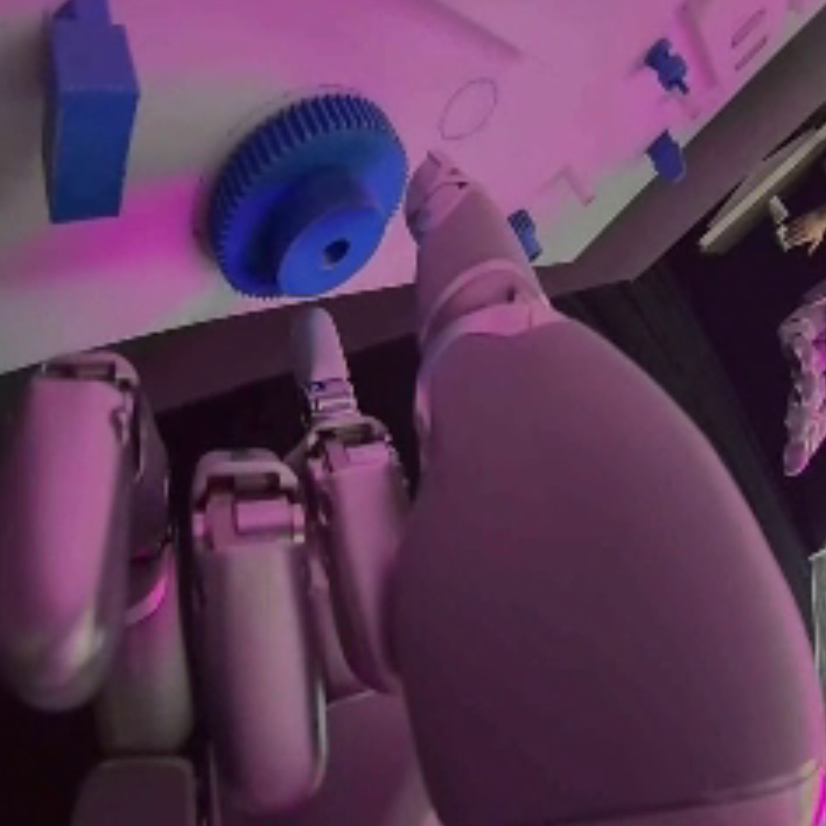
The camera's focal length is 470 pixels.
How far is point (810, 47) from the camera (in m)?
0.28
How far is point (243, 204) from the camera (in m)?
0.11
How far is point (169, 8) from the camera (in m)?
0.07
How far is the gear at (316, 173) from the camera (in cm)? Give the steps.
Actual span ≈ 5.6 cm
Opposite edges: (255, 296), (355, 95)
Apparent span = √((355 - 255)² + (296 - 95)²) = 225 px
Depth = focal length · actual span / apparent span = 470 · 5.6 / 225 = 11.7 cm
